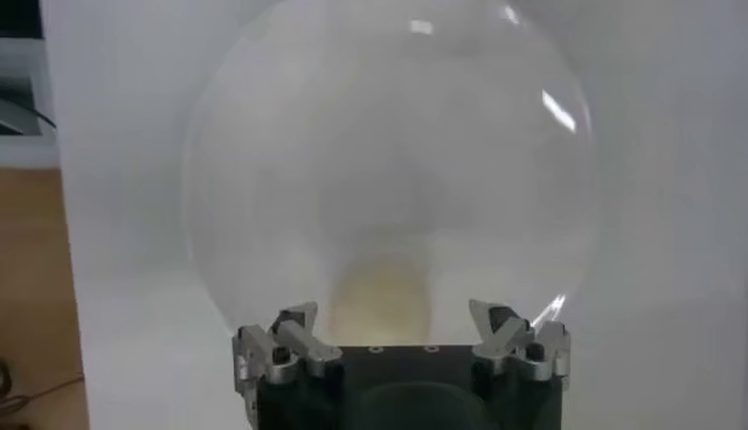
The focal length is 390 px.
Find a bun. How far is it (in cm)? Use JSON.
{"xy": [380, 298], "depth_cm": 30.0}
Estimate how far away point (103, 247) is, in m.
0.269
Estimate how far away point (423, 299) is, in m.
0.307
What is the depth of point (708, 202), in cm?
34.9
